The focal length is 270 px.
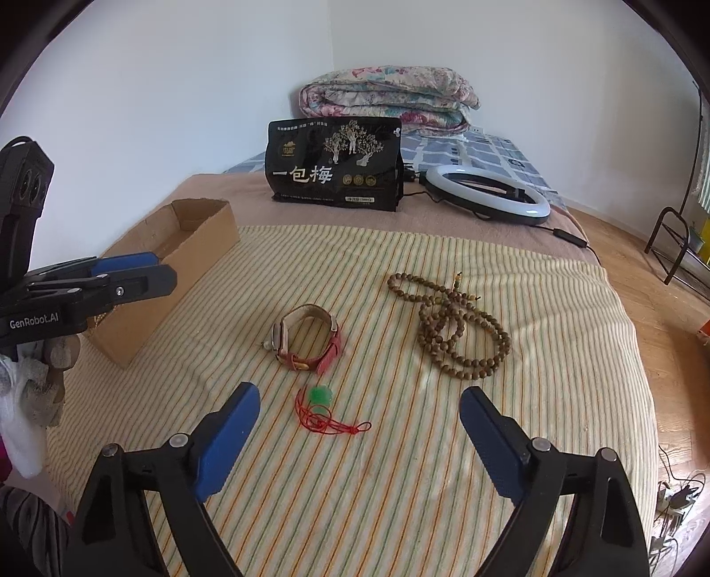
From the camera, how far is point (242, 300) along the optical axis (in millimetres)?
279

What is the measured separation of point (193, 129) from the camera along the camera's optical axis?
568mm

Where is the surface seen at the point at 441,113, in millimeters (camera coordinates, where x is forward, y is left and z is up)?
(855, -341, 787)

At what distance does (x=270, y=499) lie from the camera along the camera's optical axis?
0.477 ft

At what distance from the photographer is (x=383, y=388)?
0.21 m

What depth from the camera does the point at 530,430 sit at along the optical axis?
0.545ft

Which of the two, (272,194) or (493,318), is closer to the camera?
(493,318)

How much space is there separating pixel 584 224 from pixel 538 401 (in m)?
1.59

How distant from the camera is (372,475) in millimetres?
160

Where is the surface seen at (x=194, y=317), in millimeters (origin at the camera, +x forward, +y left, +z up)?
(265, 179, -9)

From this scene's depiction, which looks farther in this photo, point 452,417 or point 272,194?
point 272,194

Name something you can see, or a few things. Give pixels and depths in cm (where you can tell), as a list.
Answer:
- black snack bag (335, 167): 39.6 cm
- ring light (486, 193)
- striped cloth (444, 444): 17.0 cm
- red cord (321, 424)
- long brown wooden bead strand (448, 324)
- folded floral quilt (391, 100): 86.4 cm

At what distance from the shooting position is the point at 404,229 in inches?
14.56

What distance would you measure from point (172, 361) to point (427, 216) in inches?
15.44

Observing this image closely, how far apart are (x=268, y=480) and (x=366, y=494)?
68 millimetres

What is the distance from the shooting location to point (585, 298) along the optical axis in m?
0.25

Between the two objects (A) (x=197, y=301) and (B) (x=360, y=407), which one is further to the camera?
(A) (x=197, y=301)

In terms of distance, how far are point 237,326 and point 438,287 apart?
20.5cm
